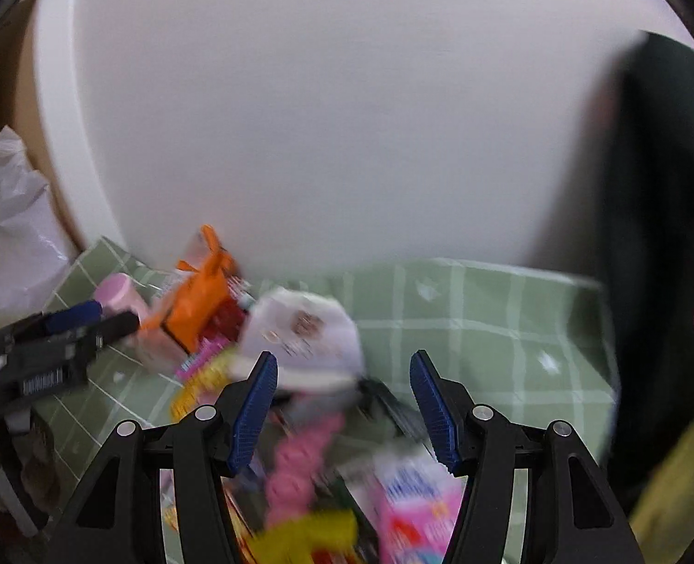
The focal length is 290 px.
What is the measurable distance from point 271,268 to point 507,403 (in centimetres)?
23.3

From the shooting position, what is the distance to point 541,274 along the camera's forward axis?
0.174 m

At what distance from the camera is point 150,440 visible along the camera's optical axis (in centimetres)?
5.9

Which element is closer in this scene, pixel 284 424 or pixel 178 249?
pixel 284 424

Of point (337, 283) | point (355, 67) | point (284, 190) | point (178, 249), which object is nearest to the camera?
point (355, 67)

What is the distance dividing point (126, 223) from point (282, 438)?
0.320 meters

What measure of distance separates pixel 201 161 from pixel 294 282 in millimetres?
144

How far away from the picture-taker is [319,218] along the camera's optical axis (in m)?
0.226

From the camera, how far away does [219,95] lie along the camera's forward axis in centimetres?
16.7

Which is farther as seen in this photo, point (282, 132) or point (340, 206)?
point (340, 206)

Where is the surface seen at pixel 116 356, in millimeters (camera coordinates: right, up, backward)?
(-252, -80, -231)

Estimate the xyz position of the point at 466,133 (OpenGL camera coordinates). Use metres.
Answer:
(0.078, 0.097, -0.156)

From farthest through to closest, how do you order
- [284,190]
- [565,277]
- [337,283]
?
[337,283] > [284,190] > [565,277]

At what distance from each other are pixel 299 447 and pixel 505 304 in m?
0.168

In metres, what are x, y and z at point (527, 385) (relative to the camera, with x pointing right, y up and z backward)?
(0.115, -0.065, -0.147)

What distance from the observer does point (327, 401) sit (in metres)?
0.174

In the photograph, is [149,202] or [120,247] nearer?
[149,202]

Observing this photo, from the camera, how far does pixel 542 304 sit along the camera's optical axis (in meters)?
0.171

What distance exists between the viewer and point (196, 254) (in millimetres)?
285

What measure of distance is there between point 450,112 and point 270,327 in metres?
0.197

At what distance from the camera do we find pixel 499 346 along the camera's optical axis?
16.6 centimetres

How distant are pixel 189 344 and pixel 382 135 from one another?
203 mm

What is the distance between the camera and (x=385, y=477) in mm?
131
